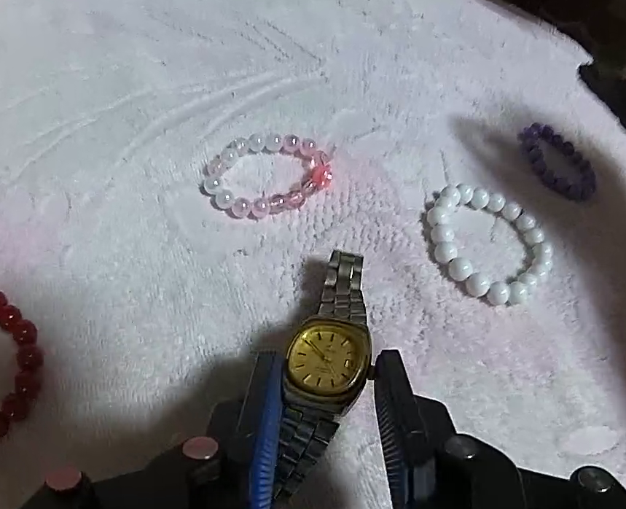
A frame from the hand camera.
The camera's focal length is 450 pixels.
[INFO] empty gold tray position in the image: not visible
[INFO] gold-faced watch pixel: [327, 359]
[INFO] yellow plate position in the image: not in this picture
[INFO] estimated depth of pixel [625, 36] (inches): 21.9
[INFO] camera-to-pixel [204, 354] distance (inches): 5.6
